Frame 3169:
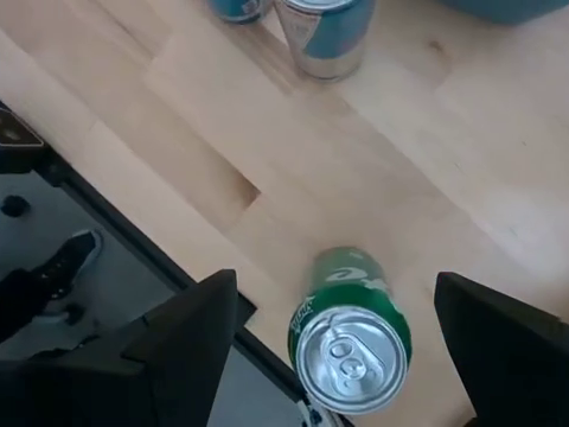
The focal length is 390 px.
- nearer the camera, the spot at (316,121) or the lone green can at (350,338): the lone green can at (350,338)
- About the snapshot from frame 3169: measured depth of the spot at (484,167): 279 millimetres
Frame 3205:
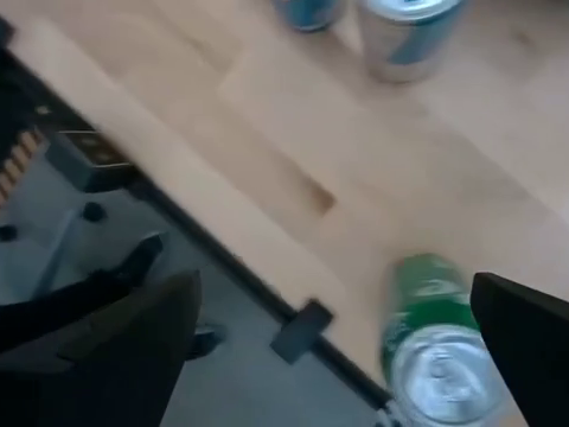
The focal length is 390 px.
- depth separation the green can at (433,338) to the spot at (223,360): 984 millimetres
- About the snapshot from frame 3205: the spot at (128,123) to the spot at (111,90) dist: 31 millimetres
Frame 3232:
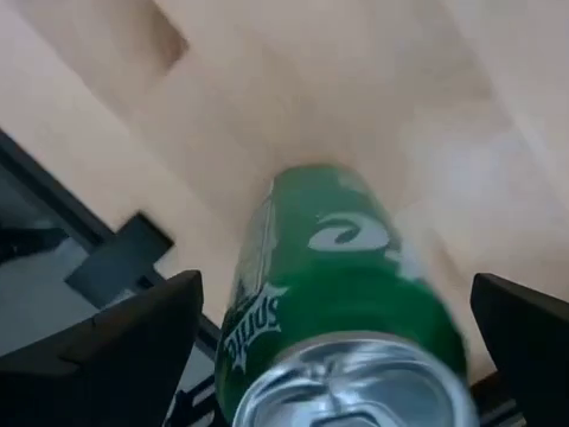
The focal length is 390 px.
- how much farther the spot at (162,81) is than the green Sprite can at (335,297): 88 millimetres
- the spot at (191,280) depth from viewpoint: 98 millimetres
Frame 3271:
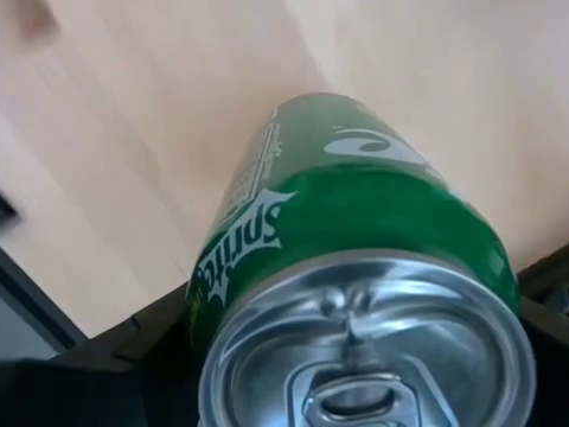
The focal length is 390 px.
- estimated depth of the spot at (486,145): 219 millimetres
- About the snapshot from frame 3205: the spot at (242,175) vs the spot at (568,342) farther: the spot at (242,175)
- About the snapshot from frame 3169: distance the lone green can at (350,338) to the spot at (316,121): 169 millimetres
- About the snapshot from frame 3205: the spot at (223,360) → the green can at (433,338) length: 1084 millimetres
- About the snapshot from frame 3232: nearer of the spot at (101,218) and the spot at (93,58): the spot at (93,58)
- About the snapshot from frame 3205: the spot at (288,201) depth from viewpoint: 305 millimetres
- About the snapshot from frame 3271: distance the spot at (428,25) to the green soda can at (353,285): 185 millimetres
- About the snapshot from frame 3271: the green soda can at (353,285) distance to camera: 56 millimetres
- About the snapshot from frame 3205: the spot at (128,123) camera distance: 331 millimetres
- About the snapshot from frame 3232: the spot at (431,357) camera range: 75 millimetres
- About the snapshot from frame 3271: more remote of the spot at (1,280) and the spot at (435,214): the spot at (1,280)
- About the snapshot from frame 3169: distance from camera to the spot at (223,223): 307 millimetres
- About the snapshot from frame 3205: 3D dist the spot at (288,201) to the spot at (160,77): 146 millimetres
